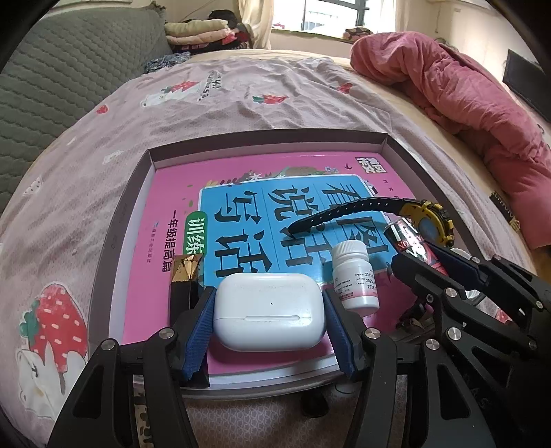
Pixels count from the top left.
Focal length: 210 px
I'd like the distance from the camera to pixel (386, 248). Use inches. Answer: approx. 6.2 in
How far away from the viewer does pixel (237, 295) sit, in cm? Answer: approx. 10.2 cm
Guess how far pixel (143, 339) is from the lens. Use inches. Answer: approx. 4.3 in
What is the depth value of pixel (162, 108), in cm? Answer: approx. 33.8 cm
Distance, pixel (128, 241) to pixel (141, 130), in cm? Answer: approx. 25.5 cm
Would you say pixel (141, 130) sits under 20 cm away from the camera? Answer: no
